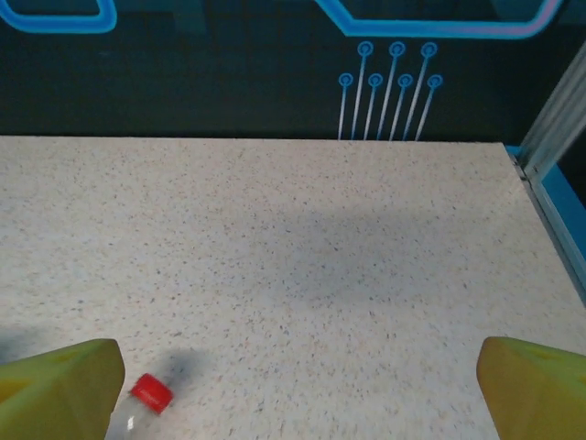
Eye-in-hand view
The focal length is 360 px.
Tell me the distance from the viewpoint to the red cap. Use cm. Digits only.
Answer: 26.0
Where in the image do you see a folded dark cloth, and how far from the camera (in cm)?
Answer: no folded dark cloth in this image
